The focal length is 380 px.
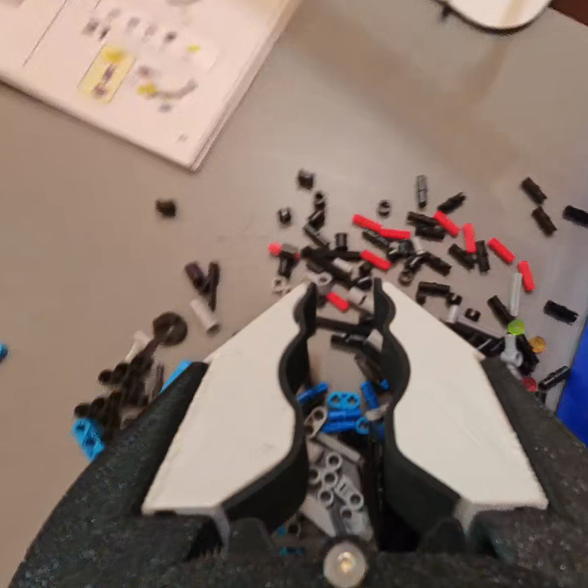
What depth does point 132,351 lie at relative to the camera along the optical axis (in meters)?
0.20

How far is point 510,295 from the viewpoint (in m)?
0.18

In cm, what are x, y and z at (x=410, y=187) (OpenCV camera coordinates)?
(6.6, -5.8, 20.6)

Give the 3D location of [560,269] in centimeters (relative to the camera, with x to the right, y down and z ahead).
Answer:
(14.4, -1.3, 18.6)

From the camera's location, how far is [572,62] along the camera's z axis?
213mm

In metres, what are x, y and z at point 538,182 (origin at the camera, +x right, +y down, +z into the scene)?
(0.137, -0.062, 0.198)

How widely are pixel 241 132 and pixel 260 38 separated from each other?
5.7 centimetres

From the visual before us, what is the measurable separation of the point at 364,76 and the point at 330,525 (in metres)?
0.24

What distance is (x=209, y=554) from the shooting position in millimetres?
61

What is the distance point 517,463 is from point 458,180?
0.18 metres

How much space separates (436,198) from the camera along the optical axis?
20.3 centimetres

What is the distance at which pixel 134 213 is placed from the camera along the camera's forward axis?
0.22 metres

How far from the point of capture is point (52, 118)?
23.4 cm

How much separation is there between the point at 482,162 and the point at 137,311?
0.20 m

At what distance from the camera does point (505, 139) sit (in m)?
0.21

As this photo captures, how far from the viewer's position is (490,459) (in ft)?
0.21

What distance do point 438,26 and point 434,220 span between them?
12.3cm
